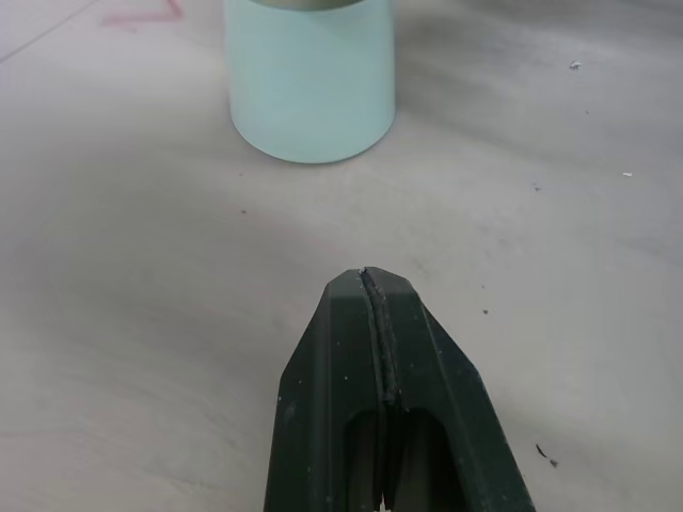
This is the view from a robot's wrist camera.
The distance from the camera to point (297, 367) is 6.7 cm.
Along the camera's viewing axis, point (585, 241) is 16.3 cm out.
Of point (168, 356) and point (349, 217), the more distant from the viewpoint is point (349, 217).
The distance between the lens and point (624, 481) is 11.7 cm.
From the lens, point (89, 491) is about 11.5 cm away.
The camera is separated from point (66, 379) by 13.1 cm.
